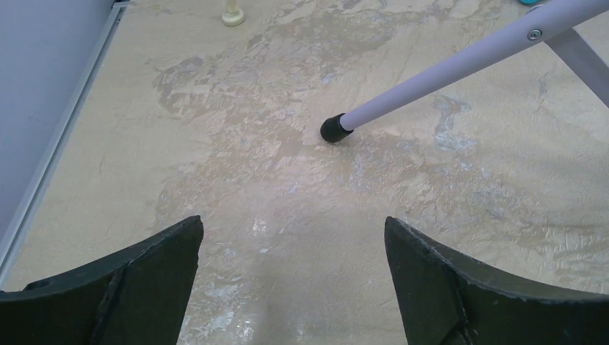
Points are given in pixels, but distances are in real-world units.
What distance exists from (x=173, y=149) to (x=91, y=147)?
81mm

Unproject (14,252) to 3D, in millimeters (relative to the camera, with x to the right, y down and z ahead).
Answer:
(-241, 63, 249)

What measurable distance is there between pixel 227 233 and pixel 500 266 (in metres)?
0.19

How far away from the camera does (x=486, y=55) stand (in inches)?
5.57

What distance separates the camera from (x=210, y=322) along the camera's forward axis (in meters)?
0.20

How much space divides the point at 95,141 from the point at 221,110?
0.397 ft

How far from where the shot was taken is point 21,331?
2.17 inches

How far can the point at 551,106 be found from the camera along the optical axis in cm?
25.5

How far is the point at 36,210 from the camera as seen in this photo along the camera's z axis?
0.26 metres

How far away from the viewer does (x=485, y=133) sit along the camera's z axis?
9.80 inches

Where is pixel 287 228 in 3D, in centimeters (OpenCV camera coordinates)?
(-1.6, 3.9, 22.7)

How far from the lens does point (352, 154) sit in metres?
0.25

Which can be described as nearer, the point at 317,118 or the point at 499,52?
the point at 499,52

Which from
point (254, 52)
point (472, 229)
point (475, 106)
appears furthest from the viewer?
point (254, 52)

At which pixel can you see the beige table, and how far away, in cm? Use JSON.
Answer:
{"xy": [287, 144], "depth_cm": 26.2}

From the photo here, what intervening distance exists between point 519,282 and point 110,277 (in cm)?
10.5

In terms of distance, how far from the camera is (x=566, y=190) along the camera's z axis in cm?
22.1

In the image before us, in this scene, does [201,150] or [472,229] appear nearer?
[472,229]
